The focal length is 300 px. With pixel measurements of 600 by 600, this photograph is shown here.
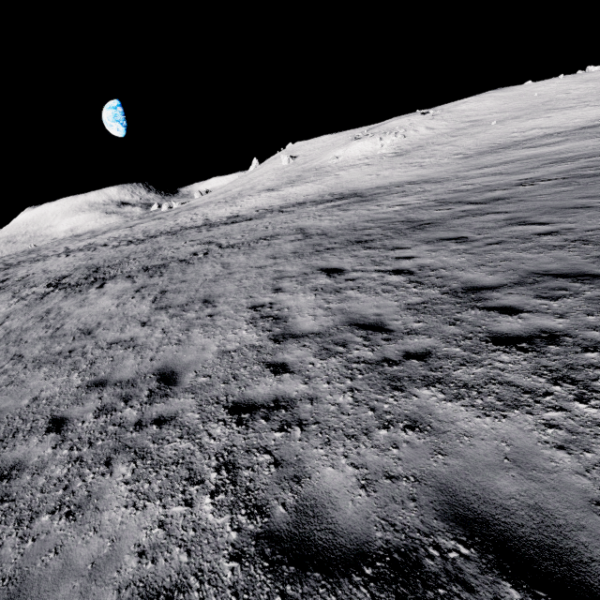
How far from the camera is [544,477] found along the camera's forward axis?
2619 millimetres

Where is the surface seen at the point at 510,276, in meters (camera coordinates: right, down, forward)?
(4.57, -0.52, 6.52)

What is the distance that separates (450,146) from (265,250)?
35.1 meters

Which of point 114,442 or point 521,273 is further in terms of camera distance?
point 521,273

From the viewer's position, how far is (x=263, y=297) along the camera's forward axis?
29.1 ft

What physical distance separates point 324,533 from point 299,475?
0.66 meters

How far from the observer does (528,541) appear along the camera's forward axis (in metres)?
2.22

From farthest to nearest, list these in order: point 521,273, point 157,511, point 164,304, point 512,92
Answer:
point 512,92, point 164,304, point 521,273, point 157,511

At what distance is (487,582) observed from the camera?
81.4 inches

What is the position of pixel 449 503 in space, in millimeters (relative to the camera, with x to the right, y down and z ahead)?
(1301, 1774, 2609)

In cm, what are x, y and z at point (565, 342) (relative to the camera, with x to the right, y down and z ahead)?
(366, 59, 414)

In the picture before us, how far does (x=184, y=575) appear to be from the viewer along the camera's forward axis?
2607mm

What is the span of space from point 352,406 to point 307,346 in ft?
6.40

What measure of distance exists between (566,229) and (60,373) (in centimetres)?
1374

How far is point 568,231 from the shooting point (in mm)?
8055

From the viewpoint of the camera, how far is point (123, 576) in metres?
2.73

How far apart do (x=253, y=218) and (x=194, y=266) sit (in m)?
14.3

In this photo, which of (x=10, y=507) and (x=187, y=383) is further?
(x=187, y=383)

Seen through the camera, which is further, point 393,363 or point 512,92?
point 512,92

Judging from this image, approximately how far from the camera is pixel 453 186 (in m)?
19.2

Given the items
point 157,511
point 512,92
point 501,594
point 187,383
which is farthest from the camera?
point 512,92

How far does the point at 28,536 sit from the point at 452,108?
72.0 metres

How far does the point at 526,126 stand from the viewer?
3575cm
